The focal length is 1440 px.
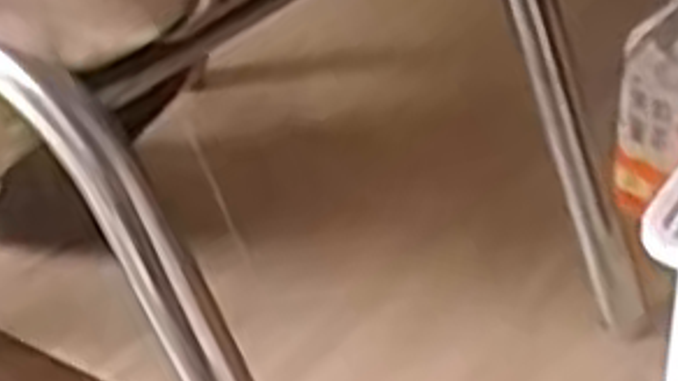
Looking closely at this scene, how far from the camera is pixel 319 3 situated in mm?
1448

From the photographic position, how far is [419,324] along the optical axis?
1137 mm

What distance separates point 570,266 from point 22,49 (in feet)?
1.842

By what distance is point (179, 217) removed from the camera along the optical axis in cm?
118.2

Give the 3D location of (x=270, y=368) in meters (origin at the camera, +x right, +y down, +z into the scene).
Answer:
(-0.053, 0.137, 1.098)

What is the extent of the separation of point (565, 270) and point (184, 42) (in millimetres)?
501

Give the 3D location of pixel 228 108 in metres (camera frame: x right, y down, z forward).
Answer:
(-0.113, -0.084, 1.477)

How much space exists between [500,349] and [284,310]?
17.6 cm

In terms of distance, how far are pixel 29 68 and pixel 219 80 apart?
70.0cm

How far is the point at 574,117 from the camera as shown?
104.3 centimetres

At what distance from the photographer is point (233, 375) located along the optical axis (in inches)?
33.15

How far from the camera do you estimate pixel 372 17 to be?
1499mm

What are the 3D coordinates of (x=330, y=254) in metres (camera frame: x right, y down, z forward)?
(-0.007, 0.054, 1.216)

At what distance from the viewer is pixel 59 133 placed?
2.750 ft

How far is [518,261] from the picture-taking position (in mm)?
1195

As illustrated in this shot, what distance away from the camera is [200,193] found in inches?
47.00
